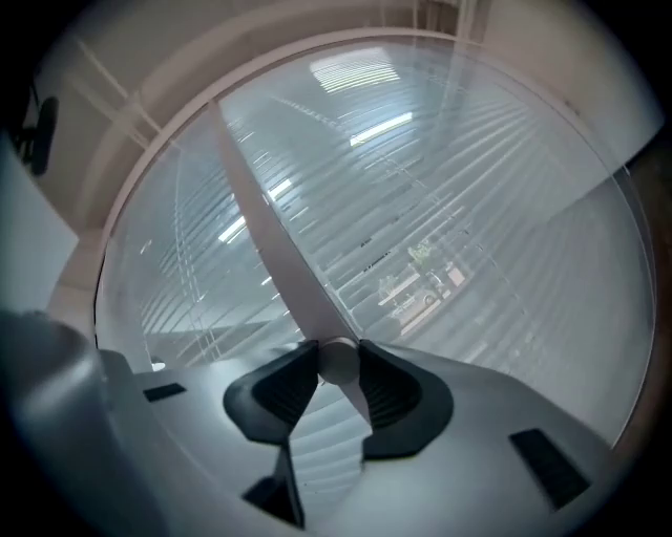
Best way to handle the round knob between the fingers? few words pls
Grip gently from both sides
From the camera, how far is the surface at (221,303)?
About 17.5cm
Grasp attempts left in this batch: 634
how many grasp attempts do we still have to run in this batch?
There are 634 grasp attempts left in this batch.
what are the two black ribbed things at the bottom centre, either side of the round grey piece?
the gripper's fingertips
between the surface at (277,212) and the small round white knob at (339,362) which is further from camera
The surface at (277,212)
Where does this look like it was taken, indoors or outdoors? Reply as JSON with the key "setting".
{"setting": "indoors"}
